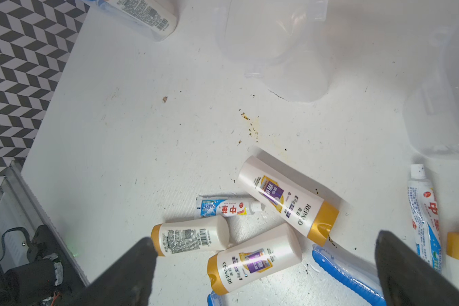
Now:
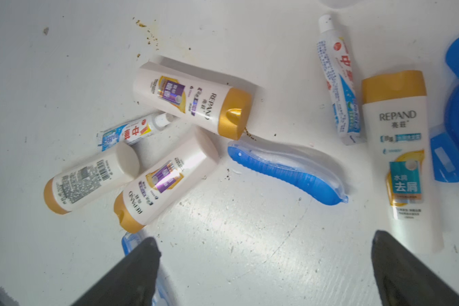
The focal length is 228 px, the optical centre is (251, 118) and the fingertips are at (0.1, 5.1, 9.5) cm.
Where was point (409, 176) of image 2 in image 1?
out of view
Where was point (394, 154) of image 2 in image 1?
out of view
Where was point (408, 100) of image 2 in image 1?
out of view
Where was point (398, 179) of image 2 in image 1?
out of view
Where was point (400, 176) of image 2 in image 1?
out of view
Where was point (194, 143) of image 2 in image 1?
[285, 239]
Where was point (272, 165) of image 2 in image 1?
[353, 280]
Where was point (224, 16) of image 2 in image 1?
[320, 131]
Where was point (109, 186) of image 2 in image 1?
[205, 249]
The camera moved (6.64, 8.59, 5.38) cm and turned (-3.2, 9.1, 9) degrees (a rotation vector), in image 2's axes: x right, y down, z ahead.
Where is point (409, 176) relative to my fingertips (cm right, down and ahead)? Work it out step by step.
Same point in image 1: out of view, so can't triangulate
Depth ≈ 15.7 cm
Right of the camera ≈ 10.8 cm
Down from the camera ≈ 3.7 cm
Offset = (right, down, depth) − fingertips = (10.8, 3.7, 15.7) − (0.1, 5.1, 9.5) = (10.7, -1.4, 6.2) cm
Between the fingers? no
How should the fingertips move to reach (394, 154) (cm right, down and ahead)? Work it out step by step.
Same point in image 1: out of view, so can't triangulate
Depth ≈ 16.2 cm
Right of the camera ≈ 10.1 cm
Down from the camera ≈ 2.4 cm
Offset = (right, down, depth) − fingertips = (10.1, 2.4, 16.2) − (0.1, 5.1, 9.5) = (10.0, -2.7, 6.7) cm
Between the fingers? no
